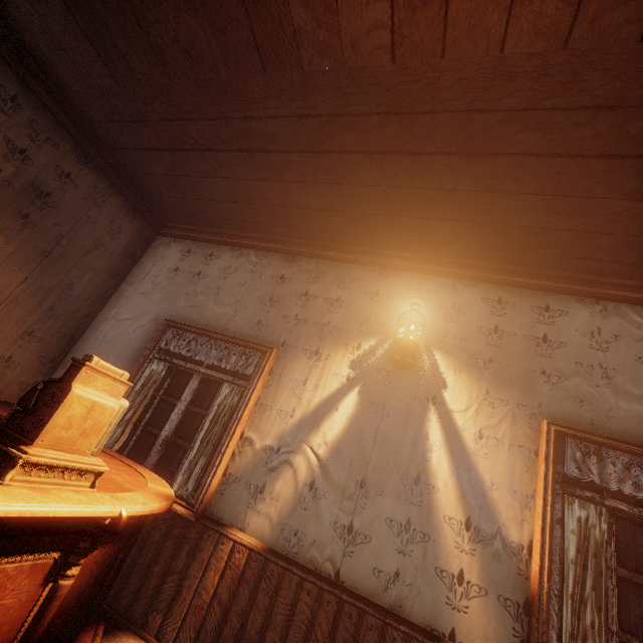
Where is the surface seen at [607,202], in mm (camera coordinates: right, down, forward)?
(2143, -893, 2410)

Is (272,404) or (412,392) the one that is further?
(272,404)

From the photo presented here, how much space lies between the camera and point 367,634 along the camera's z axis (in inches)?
84.3

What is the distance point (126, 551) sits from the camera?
195 centimetres

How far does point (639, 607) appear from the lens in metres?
3.00

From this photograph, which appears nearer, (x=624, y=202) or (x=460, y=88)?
(x=460, y=88)

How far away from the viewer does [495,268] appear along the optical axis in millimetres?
3279

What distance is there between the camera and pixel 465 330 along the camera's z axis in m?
3.11

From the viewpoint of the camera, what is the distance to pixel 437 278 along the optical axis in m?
3.47

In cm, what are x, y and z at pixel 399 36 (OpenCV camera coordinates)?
(49, -178, 200)

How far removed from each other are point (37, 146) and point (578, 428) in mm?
5686

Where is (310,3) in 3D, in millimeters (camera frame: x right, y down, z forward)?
(-66, -1994, 2016)

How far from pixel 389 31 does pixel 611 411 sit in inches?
124

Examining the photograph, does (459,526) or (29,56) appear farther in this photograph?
(29,56)

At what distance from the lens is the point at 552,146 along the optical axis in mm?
2221

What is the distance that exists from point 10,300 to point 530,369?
17.2ft

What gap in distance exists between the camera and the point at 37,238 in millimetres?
3549

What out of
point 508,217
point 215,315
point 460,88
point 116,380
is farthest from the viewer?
point 215,315

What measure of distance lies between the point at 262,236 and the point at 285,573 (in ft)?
11.8

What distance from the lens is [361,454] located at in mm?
2744

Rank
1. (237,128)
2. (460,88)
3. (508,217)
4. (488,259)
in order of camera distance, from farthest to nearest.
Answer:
1. (488,259)
2. (237,128)
3. (508,217)
4. (460,88)

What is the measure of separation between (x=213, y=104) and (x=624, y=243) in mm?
3698

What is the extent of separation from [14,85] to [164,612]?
4.90 m
